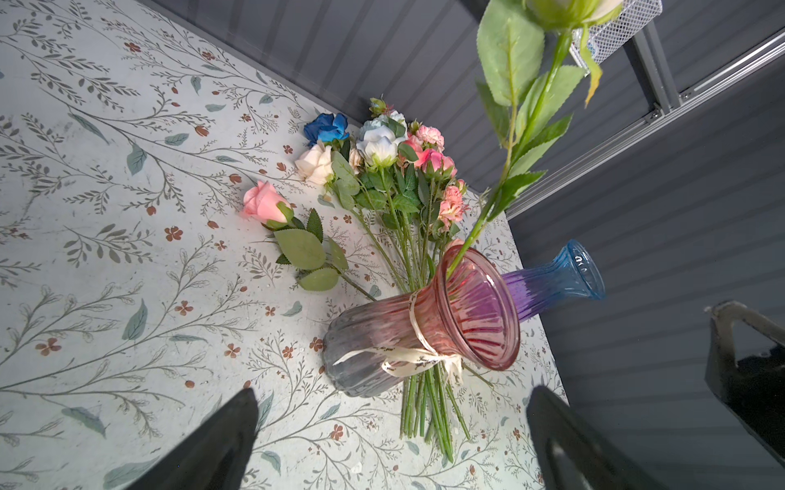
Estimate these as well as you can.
From the camera's view, which way would the vase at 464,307 have to be slid to move it toward the gripper, left or right?
left
From the camera's view, which side of the vase should I push, right or left, to slide it toward the pink rose at 260,199?
right
